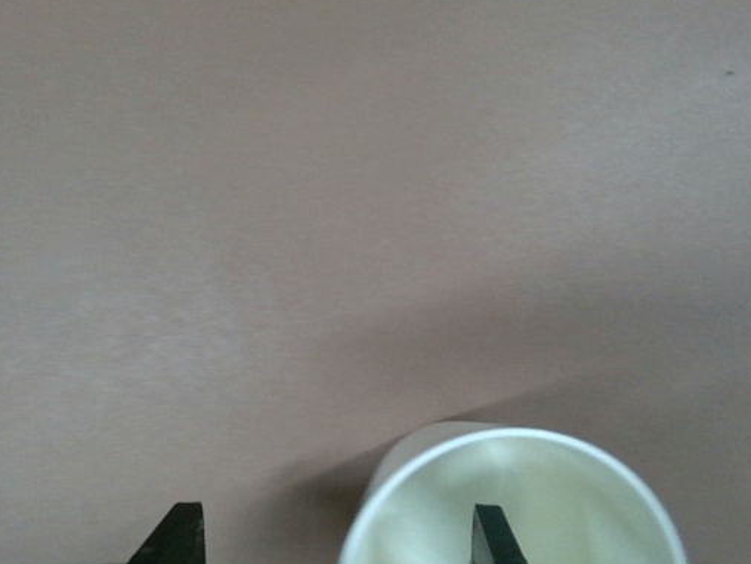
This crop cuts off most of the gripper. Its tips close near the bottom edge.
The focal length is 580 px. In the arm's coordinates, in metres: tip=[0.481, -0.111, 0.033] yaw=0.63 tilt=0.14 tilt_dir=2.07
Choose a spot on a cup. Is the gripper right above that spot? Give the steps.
Cup: at (586, 518)
Spot straight below the gripper: (336, 546)
Offset right in the image ≈ 0.079 m
Offset up in the image ≈ 0.000 m
Image right, in the arm's axes = (cos(yaw), sin(yaw)) = (cos(0.63), sin(0.63)) = (0.808, 0.589)
Image up, in the arm's axes = (-sin(yaw), cos(yaw)) = (-0.589, 0.808)
Move = offset right · image right + offset up · image up = 0.079 · (0.808, 0.589) + 0.000 · (-0.589, 0.808) = (0.064, 0.047) m
Goal = tip + move = (0.481, -0.111) + (0.064, 0.047) = (0.545, -0.064) m
Distance to move = √(0.064² + 0.047²) = 0.079 m
Lined up (within 0.02 m)? 0.079 ≥ 0.02, so no
